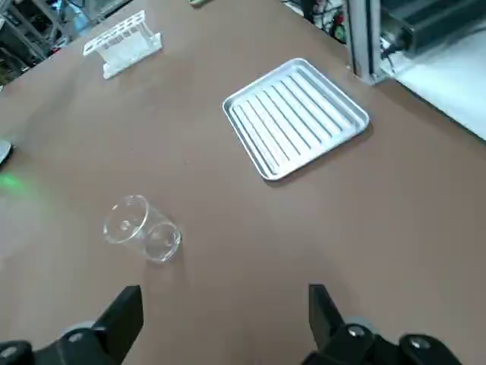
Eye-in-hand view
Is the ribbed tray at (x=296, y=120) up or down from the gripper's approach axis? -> Up.
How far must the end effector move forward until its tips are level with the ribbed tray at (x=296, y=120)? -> 40.0 cm.
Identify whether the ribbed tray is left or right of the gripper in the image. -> Right.
